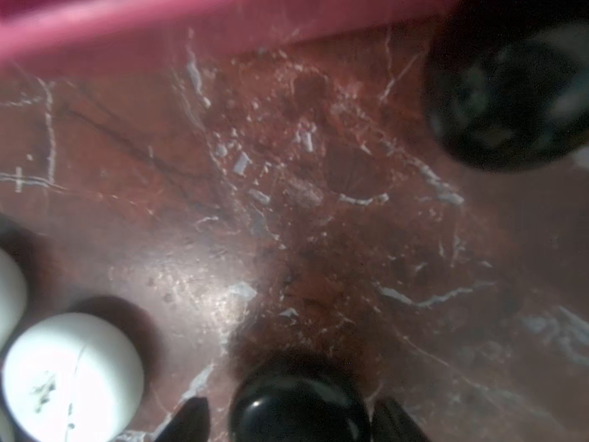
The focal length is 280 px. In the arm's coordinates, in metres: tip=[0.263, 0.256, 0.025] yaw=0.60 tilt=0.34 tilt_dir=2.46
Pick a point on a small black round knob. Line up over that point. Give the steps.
Small black round knob: pixel (300, 417)
Where the gripper would land: (290, 411)
Offset right in the picture: about 0.003 m
Offset up in the picture: about 0.001 m
Picture right, in the arm's axes = (cos(yaw), sin(yaw)) = (cos(0.60), sin(0.60)) = (0.825, 0.565)
Picture up, in the arm's axes = (-sin(yaw), cos(yaw)) = (-0.565, 0.825)
Move = offset right * picture right + offset up * picture up = 0.003 * (0.825, 0.565) + 0.001 * (-0.565, 0.825) = (0.002, 0.003) m
Goal = tip + move = (0.263, 0.256) + (0.002, 0.003) = (0.265, 0.259) m
Length of the move = sqrt(0.002^2 + 0.003^2) = 0.004 m
Already lined up (within 0.02 m)? 0.004 < 0.02, so yes
